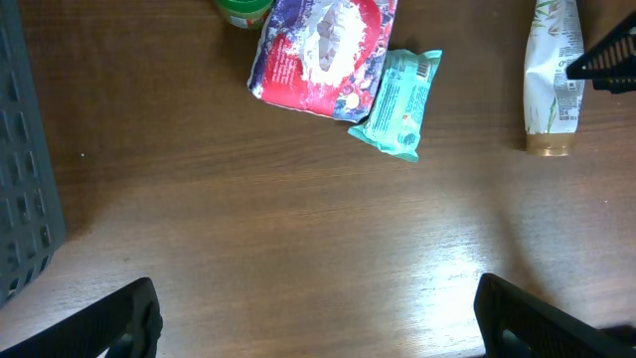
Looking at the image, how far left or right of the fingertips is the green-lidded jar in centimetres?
left 7.1
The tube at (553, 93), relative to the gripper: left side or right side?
right
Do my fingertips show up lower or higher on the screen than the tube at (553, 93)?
lower
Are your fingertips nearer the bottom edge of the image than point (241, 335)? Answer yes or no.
no
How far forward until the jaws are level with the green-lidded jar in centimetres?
27.4
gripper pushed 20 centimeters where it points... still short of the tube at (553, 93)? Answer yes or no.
yes
